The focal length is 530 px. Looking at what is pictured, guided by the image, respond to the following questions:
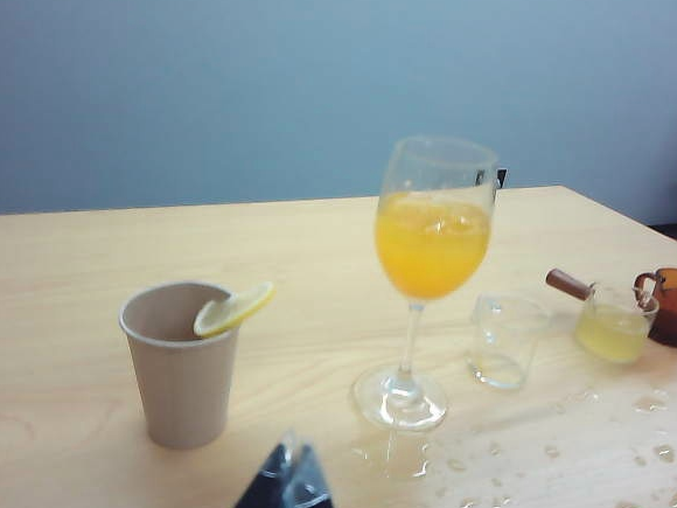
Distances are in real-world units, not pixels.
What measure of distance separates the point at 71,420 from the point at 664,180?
10.433 ft

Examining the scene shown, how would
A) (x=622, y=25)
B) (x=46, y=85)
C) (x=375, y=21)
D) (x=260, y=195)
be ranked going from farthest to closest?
(x=622, y=25) > (x=260, y=195) > (x=375, y=21) > (x=46, y=85)

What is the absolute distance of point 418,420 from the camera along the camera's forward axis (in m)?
0.397

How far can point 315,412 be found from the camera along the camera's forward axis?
398mm

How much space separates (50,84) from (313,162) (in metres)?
0.900

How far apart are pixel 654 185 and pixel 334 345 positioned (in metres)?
2.941

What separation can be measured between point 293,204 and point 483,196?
18.40 inches

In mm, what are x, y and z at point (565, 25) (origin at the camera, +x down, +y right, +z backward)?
(-928, 920, -2153)

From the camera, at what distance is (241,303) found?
340 millimetres

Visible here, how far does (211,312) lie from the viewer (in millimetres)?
353

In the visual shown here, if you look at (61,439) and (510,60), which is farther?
(510,60)

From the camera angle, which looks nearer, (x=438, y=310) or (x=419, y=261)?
(x=419, y=261)

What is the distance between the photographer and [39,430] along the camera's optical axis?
360 mm

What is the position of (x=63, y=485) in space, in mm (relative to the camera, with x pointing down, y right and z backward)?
(140, -166, -323)

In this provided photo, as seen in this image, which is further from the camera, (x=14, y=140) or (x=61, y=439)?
(x=14, y=140)

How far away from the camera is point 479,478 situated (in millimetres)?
354

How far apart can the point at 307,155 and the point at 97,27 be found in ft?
2.643

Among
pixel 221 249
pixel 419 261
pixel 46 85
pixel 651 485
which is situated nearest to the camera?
pixel 419 261

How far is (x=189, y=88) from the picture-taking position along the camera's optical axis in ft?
5.651

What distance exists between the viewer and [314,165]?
205.9 centimetres

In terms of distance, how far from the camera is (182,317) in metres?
0.372

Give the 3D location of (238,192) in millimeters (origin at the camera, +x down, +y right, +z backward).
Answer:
(-232, -373, -1985)

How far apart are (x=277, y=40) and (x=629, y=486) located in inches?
67.25
